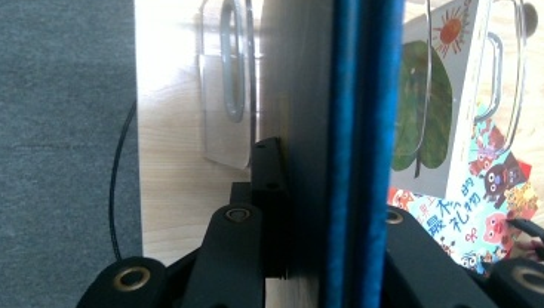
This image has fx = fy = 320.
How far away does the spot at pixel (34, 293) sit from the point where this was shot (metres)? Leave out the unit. 0.822
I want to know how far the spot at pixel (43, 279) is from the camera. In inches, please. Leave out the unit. 32.6
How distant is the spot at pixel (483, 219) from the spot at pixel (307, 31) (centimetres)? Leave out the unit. 50.8
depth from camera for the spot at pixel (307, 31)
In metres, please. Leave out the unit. 0.066
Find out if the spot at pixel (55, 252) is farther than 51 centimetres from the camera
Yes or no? Yes.
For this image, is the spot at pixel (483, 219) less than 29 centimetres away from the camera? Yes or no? No.
